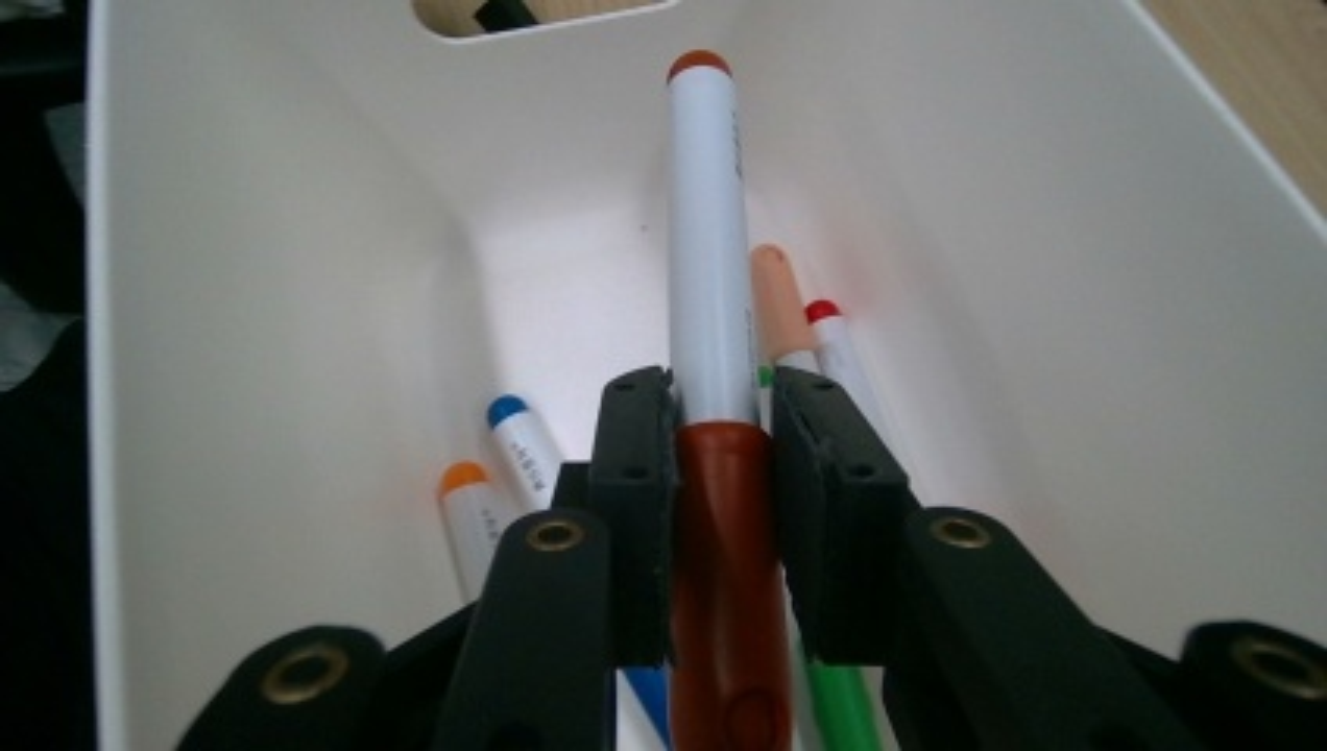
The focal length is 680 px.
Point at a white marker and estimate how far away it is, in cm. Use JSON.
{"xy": [527, 445], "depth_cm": 21.9}
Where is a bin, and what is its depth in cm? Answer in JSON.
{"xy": [380, 233], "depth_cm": 22.2}
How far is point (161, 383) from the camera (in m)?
0.095
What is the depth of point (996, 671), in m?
0.053
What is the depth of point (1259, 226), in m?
0.117
